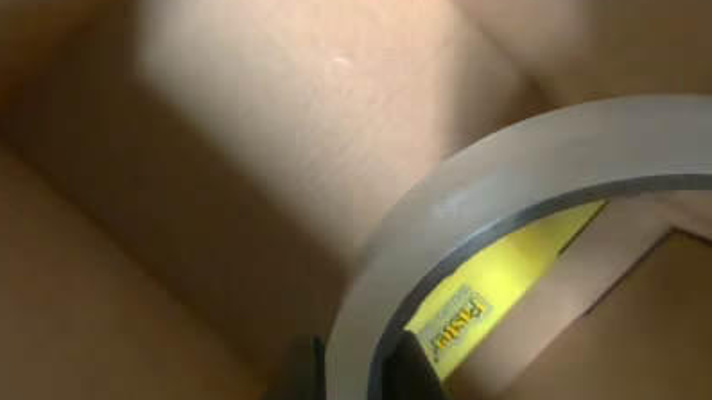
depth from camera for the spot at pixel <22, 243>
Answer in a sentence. The camera sees the spot at pixel <22, 243> at a depth of 15 cm.
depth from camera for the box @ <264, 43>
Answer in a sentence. The camera sees the box @ <264, 43> at a depth of 17 cm.
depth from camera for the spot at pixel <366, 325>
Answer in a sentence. The camera sees the spot at pixel <366, 325> at a depth of 9 cm.
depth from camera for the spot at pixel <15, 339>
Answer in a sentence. The camera sees the spot at pixel <15, 339> at a depth of 13 cm.
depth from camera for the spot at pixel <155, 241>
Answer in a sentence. The camera sees the spot at pixel <155, 241> at a depth of 18 cm.
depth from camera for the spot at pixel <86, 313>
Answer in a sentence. The camera sees the spot at pixel <86, 313> at a depth of 15 cm.
